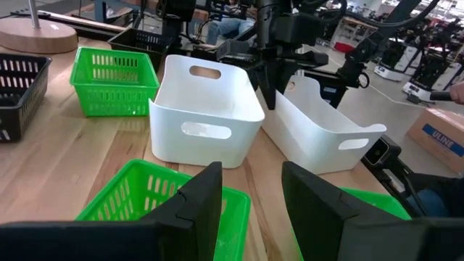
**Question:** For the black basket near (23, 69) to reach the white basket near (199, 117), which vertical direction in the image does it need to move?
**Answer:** Down

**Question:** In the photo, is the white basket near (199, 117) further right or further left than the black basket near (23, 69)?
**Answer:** Right

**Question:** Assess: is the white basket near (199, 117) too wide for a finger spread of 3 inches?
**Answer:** Yep

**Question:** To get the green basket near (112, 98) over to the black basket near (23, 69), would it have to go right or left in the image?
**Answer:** Left

